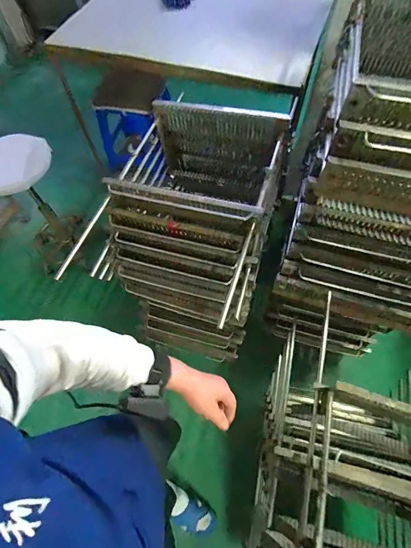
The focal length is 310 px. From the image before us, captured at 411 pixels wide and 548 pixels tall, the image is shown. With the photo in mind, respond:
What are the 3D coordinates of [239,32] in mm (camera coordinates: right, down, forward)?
(156, -1117, 1417)

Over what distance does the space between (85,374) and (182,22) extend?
5.238 ft

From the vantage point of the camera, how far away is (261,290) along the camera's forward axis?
152.7cm

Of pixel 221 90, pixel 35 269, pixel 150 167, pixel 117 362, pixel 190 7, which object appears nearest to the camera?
pixel 117 362

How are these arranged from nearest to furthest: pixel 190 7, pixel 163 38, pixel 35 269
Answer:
pixel 190 7, pixel 163 38, pixel 35 269

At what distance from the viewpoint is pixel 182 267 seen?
2.749 feet

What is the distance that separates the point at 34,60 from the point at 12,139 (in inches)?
51.11

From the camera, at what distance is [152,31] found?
1.427m

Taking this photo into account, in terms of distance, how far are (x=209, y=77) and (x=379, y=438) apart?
1.334 meters

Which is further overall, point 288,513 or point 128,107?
point 128,107

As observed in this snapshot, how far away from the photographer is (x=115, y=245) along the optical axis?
0.893 metres

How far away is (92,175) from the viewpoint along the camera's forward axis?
1.995 meters

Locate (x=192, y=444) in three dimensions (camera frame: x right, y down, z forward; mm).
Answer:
(-54, 696, 1251)

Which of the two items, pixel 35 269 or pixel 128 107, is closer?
pixel 128 107

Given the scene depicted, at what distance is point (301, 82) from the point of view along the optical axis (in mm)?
1022

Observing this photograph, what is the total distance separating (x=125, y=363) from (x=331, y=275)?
1.966 ft

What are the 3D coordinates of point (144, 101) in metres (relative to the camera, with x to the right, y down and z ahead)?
(-0.273, -0.769, 1.368)

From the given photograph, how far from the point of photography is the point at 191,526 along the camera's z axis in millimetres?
1125

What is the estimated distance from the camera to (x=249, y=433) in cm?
125.8

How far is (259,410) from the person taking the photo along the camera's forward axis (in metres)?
1.282

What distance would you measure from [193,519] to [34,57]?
2.707 metres

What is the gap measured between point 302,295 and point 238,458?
0.761 meters

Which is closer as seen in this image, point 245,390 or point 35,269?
point 245,390
